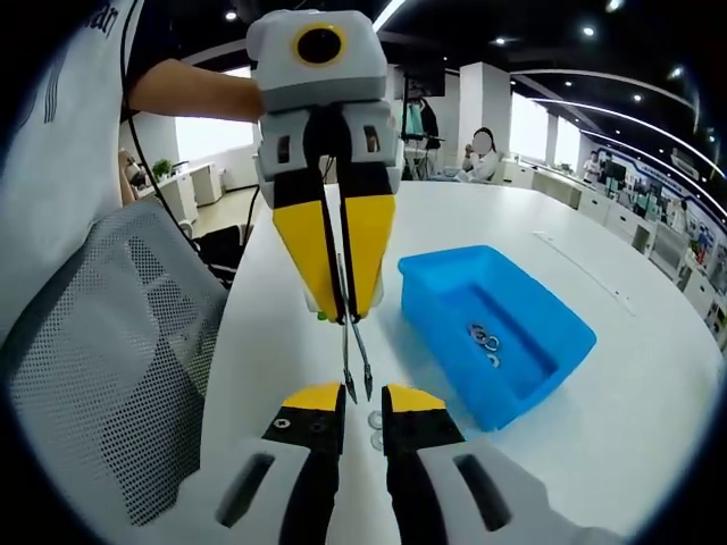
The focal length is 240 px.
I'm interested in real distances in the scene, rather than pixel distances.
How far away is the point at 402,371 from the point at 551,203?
3.186 feet

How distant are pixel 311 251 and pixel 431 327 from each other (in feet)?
0.433

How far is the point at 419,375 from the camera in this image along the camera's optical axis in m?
0.177

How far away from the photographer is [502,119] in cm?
298.4

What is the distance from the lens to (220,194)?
3.543 metres

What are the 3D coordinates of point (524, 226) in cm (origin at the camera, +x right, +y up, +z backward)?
(36.6, 11.9, -45.8)

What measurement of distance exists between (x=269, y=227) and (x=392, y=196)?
38.8 centimetres

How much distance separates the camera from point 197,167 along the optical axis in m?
2.849

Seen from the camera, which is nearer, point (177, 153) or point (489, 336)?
point (489, 336)

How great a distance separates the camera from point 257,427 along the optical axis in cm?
13.4

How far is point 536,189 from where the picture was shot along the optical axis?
2287 mm

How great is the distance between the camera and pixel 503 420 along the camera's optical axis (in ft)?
0.365

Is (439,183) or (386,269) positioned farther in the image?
(439,183)

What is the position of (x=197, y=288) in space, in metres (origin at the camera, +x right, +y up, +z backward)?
(-0.193, -0.013, -0.227)

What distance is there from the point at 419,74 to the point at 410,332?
1.997 meters

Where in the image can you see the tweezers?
[366,372]

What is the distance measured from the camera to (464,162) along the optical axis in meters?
2.061

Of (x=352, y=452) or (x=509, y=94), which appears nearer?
(x=352, y=452)
